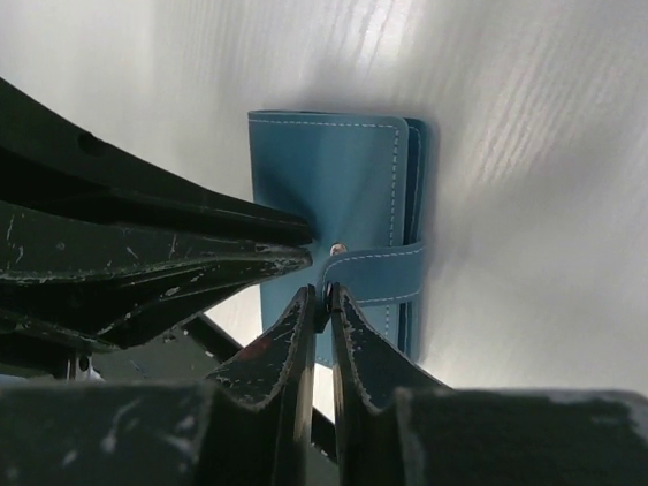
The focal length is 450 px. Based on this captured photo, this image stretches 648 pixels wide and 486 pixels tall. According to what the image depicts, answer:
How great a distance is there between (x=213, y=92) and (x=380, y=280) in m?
0.123

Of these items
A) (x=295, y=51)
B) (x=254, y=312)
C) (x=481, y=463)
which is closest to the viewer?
(x=481, y=463)

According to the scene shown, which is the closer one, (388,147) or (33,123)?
(33,123)

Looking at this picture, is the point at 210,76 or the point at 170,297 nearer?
the point at 170,297

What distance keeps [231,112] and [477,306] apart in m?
0.137

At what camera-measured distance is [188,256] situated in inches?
5.59

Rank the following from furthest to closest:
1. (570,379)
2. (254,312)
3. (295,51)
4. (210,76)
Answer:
(254,312)
(210,76)
(295,51)
(570,379)

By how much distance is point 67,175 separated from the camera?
127 mm

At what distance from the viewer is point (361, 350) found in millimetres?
92

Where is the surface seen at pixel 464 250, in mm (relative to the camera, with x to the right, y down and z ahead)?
(50, 3, 159)

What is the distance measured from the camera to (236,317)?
252 mm

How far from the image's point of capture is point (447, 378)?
17.9 cm

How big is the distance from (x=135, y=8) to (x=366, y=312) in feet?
0.635

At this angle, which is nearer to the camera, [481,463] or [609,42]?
[481,463]

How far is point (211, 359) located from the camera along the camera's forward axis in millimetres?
277

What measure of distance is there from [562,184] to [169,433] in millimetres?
134

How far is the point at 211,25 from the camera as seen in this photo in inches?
7.90

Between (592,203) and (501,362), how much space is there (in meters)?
0.066

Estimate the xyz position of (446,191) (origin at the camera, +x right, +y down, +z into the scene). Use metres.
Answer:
(0.043, -0.018, 0.157)

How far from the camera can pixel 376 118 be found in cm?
15.0

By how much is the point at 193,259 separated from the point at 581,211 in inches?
4.71

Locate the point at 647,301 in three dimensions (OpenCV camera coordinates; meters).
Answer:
(0.095, 0.017, 0.129)

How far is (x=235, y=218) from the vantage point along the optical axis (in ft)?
0.521
